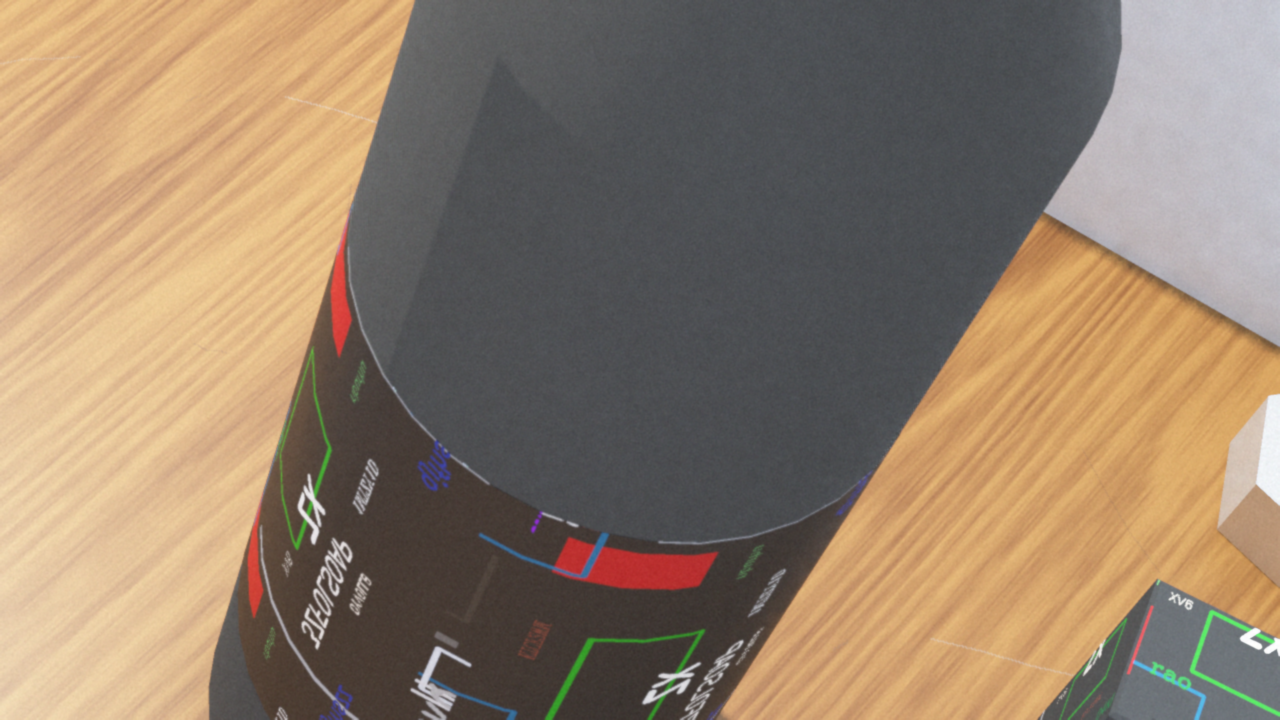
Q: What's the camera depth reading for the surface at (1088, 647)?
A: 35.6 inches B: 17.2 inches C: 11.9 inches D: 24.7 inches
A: D
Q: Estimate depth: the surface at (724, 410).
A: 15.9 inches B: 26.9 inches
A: A
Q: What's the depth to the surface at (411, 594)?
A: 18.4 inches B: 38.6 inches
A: A
